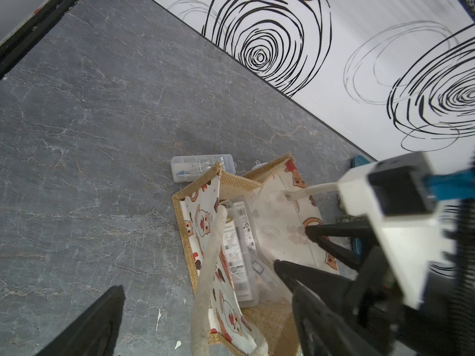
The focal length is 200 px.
The canvas bag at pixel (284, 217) sits on which side of the fingers, left or right? right
Along the approach vector, what's the offset from the TCP to the canvas bag? Roughly is fine. 191 millimeters
